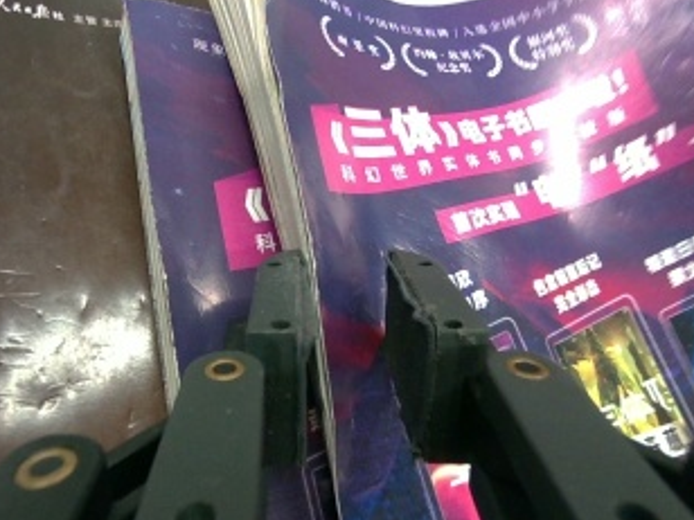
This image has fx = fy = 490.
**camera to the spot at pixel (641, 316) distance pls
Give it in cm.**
14.3 cm

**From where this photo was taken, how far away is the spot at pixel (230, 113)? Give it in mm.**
112 mm

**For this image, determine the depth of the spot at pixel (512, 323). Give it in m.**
0.121 m

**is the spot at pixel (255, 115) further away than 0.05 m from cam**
yep

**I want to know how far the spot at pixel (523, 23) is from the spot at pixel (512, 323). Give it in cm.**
11.4 cm

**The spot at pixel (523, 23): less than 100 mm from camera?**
nope

